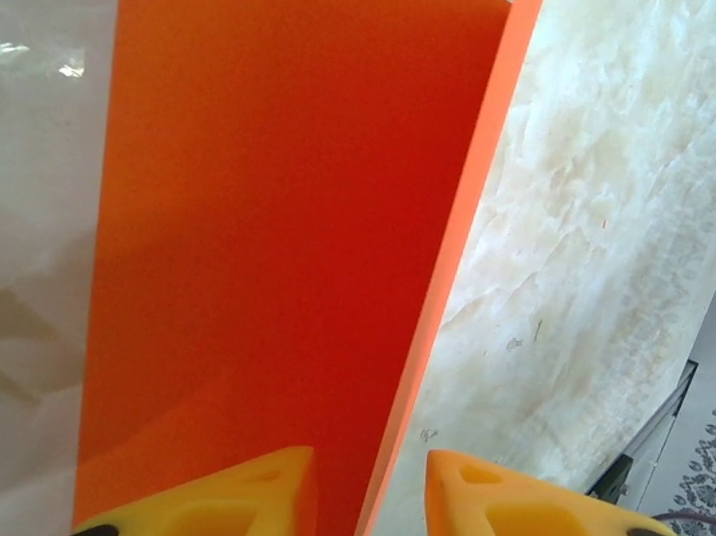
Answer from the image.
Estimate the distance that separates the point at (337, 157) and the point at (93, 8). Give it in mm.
Looks like 53 millimeters.

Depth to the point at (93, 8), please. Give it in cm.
Maybe 7.1 centimeters.

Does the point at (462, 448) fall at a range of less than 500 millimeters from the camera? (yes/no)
yes

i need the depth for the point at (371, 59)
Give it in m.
Estimated at 0.109 meters.

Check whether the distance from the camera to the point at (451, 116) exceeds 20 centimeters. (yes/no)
no

